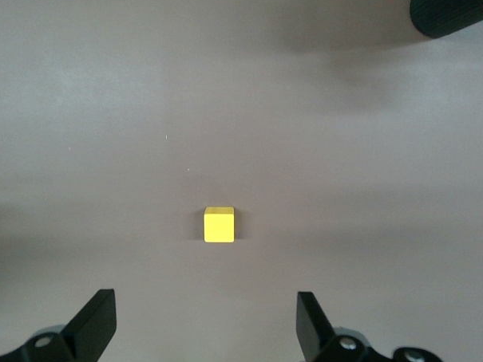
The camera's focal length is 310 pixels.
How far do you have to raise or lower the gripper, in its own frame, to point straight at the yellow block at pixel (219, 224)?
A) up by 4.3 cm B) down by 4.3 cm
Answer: B)
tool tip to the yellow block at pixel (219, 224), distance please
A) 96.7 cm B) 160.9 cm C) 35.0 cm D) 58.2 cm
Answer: C)
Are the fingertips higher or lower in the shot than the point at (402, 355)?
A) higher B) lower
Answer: A)
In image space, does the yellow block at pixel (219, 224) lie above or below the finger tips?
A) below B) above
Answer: B)
